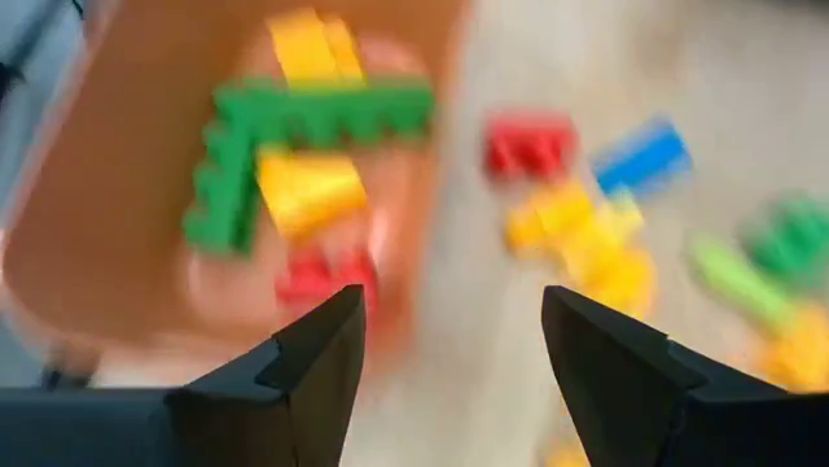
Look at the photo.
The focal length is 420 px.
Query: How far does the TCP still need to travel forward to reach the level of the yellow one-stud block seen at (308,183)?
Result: about 176 millimeters
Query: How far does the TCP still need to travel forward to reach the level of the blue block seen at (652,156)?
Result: about 219 millimeters
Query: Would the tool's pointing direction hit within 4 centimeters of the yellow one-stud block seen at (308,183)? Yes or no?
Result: no
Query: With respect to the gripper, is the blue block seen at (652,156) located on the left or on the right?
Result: right
